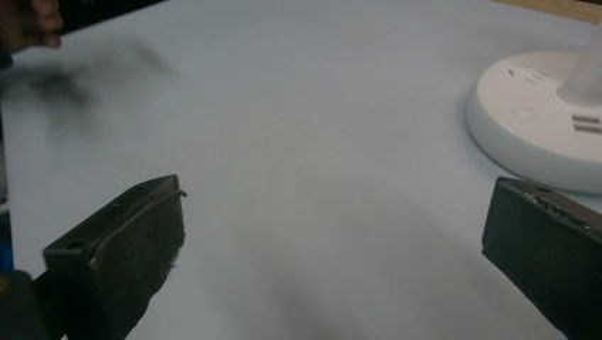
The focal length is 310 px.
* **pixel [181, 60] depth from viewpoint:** 35 centimetres
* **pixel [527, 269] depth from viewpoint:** 7 centimetres
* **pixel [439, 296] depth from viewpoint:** 15 centimetres
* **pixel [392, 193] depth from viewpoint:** 20 centimetres
